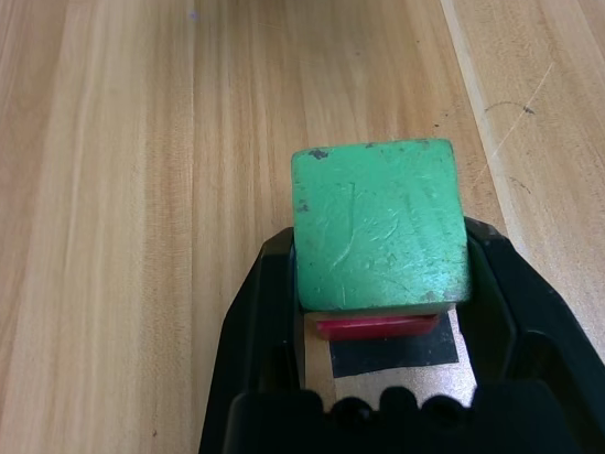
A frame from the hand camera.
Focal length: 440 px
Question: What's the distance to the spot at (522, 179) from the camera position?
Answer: That's 190 millimetres.

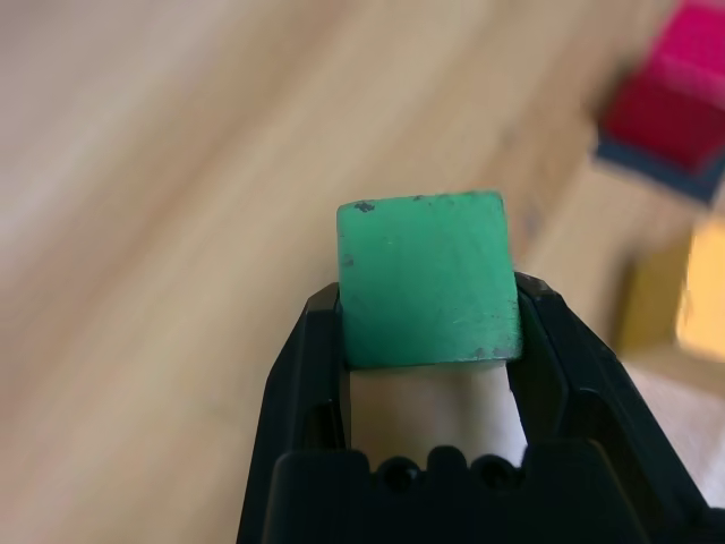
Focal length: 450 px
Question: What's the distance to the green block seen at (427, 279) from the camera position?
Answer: That's 103 millimetres.

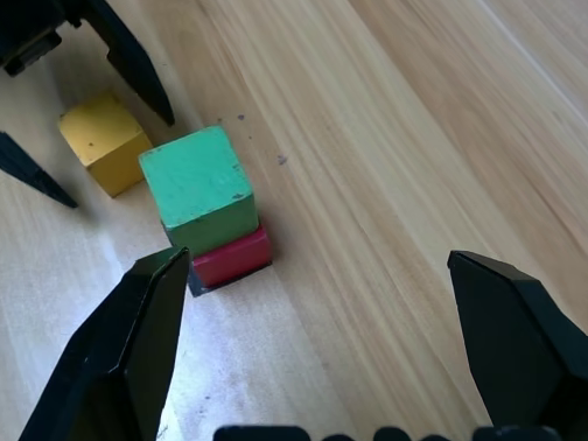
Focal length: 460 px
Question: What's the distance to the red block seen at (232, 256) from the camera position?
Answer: That's 232 millimetres.

